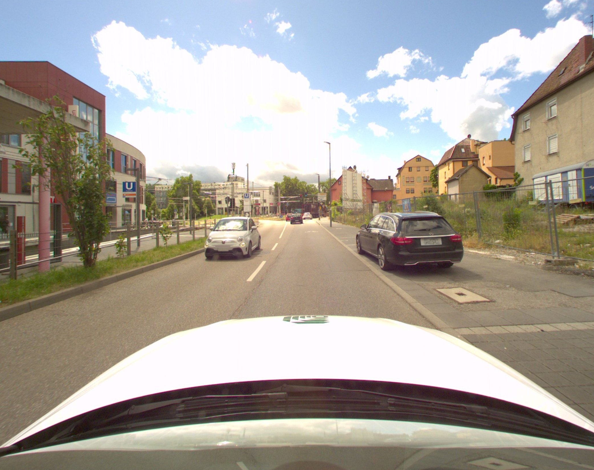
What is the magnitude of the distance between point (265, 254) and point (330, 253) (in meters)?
2.57

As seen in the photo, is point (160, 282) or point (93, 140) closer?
point (160, 282)

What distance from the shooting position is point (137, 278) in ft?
22.9

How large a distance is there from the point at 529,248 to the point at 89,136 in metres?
13.1

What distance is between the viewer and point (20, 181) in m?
25.0

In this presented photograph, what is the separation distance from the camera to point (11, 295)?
490 cm

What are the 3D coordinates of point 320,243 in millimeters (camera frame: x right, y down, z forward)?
(1240, 413, 14347)

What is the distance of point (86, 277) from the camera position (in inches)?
248

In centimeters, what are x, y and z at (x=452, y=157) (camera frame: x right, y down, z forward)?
(3243, -1606, 5625)

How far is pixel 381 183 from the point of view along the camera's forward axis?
66.3 m

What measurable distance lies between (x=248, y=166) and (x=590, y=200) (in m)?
41.8

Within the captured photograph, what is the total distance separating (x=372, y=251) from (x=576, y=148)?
2356 cm

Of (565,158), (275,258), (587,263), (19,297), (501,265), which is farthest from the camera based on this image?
(565,158)

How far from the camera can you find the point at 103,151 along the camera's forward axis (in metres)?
6.71

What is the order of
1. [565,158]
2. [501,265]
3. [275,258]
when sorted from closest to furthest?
[501,265] → [275,258] → [565,158]

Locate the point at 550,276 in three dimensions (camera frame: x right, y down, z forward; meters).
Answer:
(5.10, 0.81, 5.59)

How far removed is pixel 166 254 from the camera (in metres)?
10.4

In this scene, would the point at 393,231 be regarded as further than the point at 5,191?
No

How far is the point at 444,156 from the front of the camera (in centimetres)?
6346

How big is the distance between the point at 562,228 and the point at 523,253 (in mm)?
5456

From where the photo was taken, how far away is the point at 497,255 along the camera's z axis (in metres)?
8.08

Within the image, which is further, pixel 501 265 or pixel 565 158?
pixel 565 158

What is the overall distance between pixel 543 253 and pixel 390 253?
4918mm
